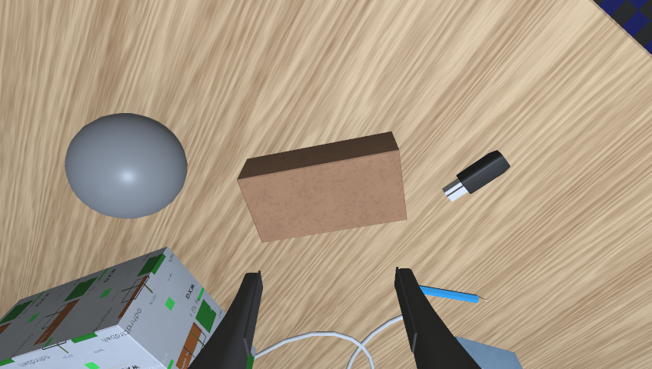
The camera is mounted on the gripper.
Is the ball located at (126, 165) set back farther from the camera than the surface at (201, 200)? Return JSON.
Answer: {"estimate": false}
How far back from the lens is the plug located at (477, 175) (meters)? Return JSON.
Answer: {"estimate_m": 0.26}
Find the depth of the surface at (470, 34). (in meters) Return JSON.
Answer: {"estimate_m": 0.22}
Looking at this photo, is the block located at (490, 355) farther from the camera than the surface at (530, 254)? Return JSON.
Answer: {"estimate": true}
